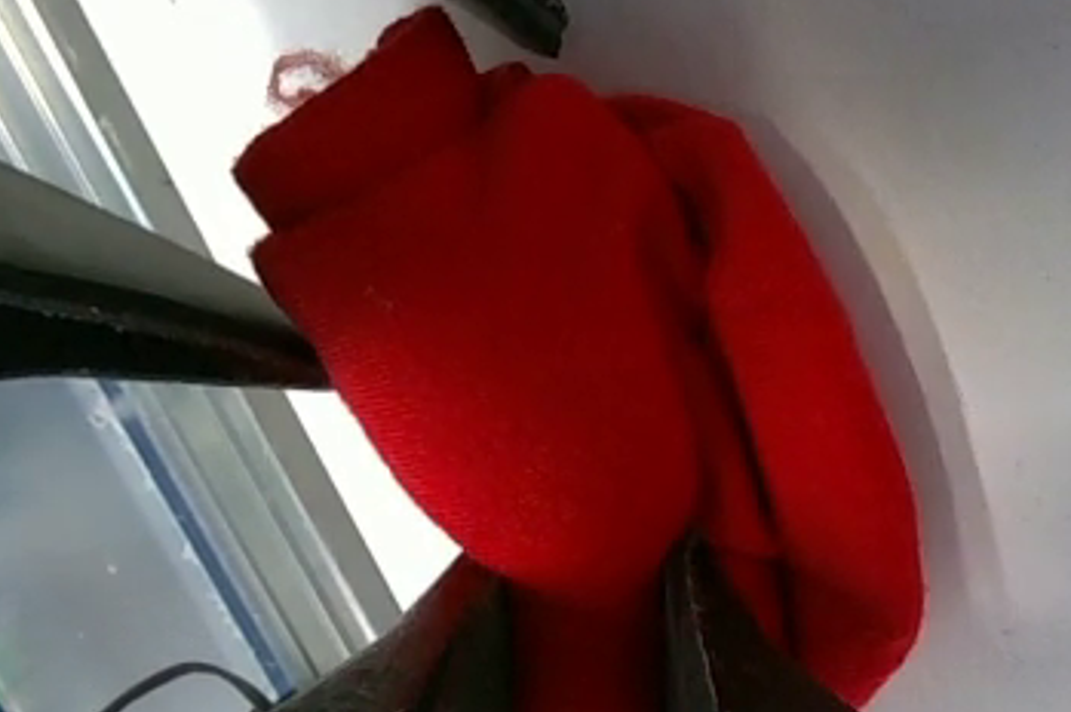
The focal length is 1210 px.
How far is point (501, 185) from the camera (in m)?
0.117
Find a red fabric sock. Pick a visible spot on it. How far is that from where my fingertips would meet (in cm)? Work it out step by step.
Where the fingertips would meet: at (592, 561), depth ≈ 14.9 cm
Red fabric sock: at (560, 293), depth ≈ 12.0 cm
Ahead = object depth - fingertip depth = 12.0 - 14.9 = -2.9 cm
Right of the fingertips ≈ -0.2 cm
Down from the fingertips ≈ -3.0 cm
Total distance = sqrt(ahead^2 + right^2 + down^2) = sqrt((-2.9)^2 + (-0.2)^2 + (-3.0)^2) = 4.2 cm
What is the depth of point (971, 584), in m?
0.138
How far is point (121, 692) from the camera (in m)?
0.457
